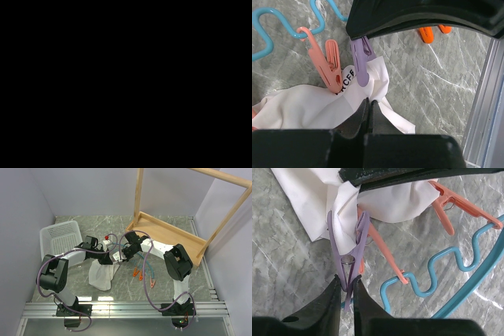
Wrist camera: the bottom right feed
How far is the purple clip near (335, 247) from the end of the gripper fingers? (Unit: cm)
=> 3.4 cm.
